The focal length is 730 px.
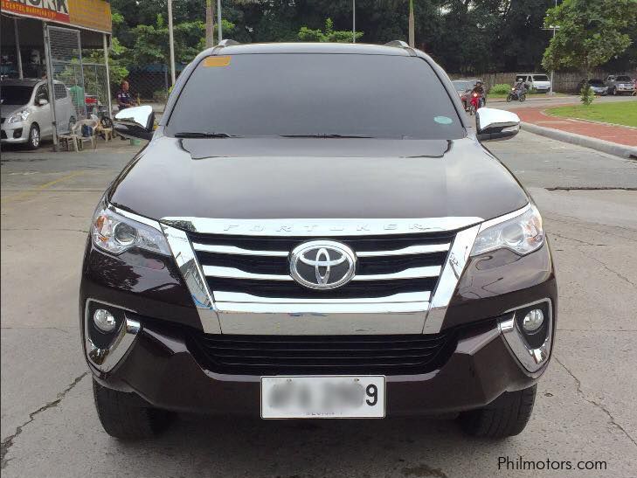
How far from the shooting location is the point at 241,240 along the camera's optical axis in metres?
2.39

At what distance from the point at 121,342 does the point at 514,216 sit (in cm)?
146

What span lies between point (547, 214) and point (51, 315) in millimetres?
6969

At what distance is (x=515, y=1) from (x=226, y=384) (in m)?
64.8

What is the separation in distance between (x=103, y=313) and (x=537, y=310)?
4.96 feet

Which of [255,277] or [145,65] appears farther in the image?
[145,65]

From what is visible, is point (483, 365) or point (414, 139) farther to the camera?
point (414, 139)

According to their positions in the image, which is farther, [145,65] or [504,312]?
[145,65]

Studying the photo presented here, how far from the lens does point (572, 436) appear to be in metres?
3.09

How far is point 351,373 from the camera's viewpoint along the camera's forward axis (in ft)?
7.86

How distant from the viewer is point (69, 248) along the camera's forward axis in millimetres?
6230

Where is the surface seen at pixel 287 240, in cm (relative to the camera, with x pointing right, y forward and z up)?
(-10, 239, -1)

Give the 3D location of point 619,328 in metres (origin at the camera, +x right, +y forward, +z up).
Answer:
(1.89, 4.55, -0.56)

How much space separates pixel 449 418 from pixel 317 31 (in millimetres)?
51877

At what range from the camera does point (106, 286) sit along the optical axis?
2486mm

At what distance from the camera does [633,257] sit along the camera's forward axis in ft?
20.9

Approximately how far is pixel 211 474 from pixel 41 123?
15.7 m

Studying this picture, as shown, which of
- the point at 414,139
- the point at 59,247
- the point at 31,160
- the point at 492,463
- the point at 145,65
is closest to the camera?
the point at 492,463

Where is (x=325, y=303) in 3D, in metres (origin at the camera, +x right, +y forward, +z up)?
(0.02, 2.34, -0.21)

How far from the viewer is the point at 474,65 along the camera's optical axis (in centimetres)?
6341

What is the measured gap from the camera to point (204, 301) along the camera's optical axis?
235 cm

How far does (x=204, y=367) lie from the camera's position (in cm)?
240

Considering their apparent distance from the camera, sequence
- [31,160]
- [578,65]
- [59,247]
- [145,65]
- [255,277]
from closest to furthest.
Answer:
[255,277] → [59,247] → [31,160] → [578,65] → [145,65]
